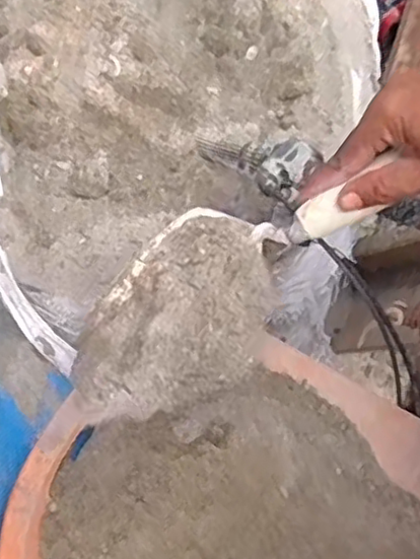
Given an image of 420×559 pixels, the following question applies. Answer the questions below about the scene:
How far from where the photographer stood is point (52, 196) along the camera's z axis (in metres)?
0.649

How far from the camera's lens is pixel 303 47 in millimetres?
838

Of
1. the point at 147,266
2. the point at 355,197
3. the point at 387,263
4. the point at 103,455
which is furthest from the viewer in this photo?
the point at 387,263

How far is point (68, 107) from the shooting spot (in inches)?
27.29

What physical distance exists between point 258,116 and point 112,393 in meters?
0.455

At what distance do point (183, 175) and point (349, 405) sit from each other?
0.904 feet

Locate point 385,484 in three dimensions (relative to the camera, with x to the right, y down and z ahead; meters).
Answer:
(0.165, 0.199, 0.642)

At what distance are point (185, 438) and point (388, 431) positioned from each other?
0.206m

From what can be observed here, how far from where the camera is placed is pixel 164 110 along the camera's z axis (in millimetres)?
677

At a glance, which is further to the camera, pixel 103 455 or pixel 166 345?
pixel 103 455

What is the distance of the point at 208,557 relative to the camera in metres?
0.532

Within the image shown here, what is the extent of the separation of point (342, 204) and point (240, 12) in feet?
1.634

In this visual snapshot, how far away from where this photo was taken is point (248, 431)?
0.547 metres

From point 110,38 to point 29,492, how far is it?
0.472m

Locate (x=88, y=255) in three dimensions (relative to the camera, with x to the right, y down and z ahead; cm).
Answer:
(-11.8, -2.2, 61.6)

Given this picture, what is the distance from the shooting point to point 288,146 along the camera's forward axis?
0.585 meters

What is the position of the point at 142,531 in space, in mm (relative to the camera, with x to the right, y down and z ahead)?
(-58, 213, 532)

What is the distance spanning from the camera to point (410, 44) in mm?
1308

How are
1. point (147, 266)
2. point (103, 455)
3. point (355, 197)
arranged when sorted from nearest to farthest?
point (355, 197), point (147, 266), point (103, 455)

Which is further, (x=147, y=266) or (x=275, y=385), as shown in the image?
(x=275, y=385)

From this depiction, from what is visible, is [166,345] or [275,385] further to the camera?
[275,385]

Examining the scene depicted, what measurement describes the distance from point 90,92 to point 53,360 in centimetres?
28.6

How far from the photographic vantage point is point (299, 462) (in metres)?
0.589
